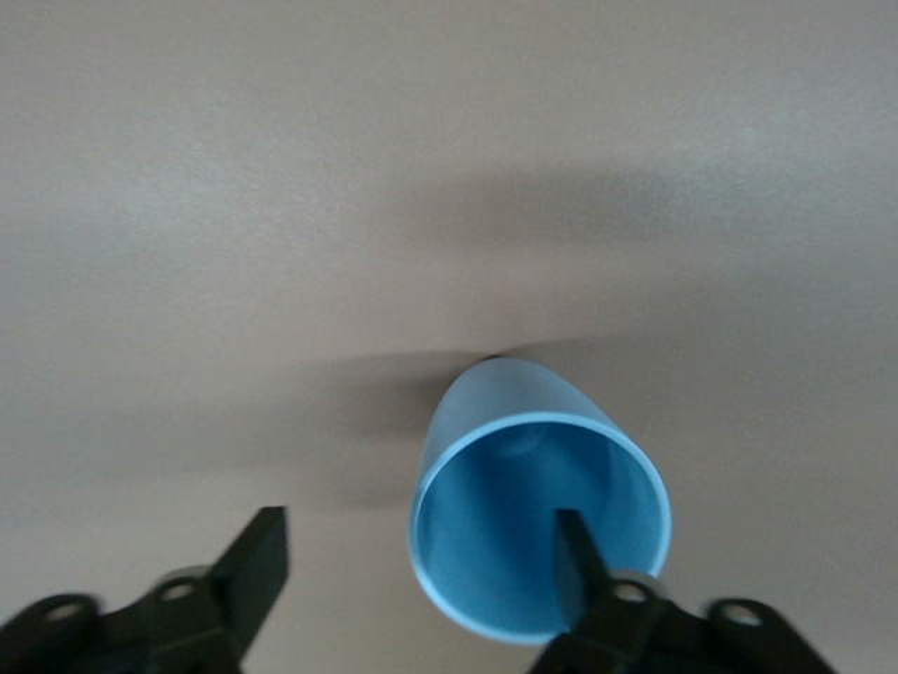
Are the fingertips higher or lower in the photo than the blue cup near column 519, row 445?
Lower.
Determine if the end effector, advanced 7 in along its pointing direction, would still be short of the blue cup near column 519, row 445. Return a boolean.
False
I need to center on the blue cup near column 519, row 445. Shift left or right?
Right.
